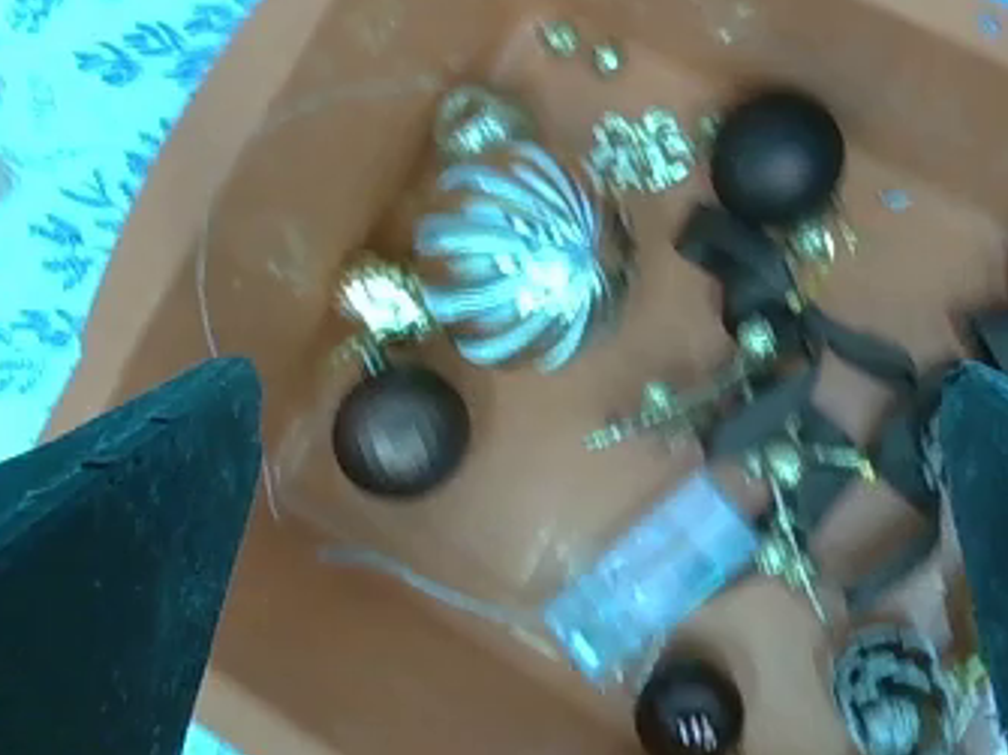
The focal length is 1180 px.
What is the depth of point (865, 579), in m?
0.400
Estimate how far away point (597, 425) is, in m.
0.432
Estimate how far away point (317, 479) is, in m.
0.434
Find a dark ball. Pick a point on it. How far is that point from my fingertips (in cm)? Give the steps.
Where the fingertips would meet: at (594, 377), depth ~ 14.9 cm
Dark ball: at (401, 425), depth ~ 39.3 cm
Ahead = object depth - fingertip depth = 39.3 - 14.9 = 24.4 cm
Right of the fingertips ~ -6.8 cm
Down from the fingertips ~ 4.8 cm
Total distance = sqrt(ahead**2 + right**2 + down**2) = sqrt(24.4**2 + (-6.8)**2 + 4.8**2) = 25.8 cm
